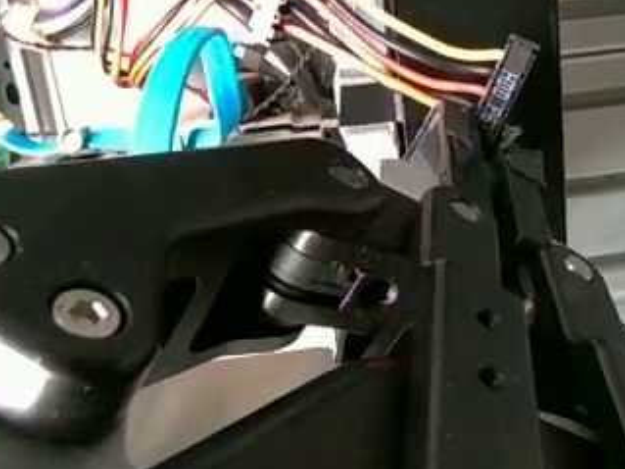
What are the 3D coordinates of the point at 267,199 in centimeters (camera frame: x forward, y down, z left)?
(10.3, -0.5, 0.6)

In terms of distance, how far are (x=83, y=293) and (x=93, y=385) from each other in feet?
0.03

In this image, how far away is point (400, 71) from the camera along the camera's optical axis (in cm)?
16.1

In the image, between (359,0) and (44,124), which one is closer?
(359,0)

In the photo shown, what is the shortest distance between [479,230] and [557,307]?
0.02 meters

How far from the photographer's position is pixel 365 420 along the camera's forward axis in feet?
0.26

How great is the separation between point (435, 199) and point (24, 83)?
0.26 meters

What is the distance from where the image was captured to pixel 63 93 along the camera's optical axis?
1.111 ft

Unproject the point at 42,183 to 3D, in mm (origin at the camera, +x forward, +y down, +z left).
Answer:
(87, -5, 29)

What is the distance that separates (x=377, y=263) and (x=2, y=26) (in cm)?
26.3

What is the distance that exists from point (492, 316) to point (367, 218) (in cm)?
2.8

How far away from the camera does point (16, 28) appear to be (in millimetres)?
318

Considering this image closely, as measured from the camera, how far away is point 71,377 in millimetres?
70

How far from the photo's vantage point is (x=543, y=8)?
157mm

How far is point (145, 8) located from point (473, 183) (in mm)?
187

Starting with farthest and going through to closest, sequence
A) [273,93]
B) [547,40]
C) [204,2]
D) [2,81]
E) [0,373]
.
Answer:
[2,81] > [273,93] > [204,2] > [547,40] > [0,373]

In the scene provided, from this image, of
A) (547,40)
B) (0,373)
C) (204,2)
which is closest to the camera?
(0,373)

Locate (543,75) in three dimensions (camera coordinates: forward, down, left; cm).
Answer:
(16.0, -3.4, -4.9)

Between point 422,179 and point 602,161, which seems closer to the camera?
point 422,179

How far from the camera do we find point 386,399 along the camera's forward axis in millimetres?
83

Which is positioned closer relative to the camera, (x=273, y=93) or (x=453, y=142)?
(x=453, y=142)

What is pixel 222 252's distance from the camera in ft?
0.32

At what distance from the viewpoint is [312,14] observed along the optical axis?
0.16 meters
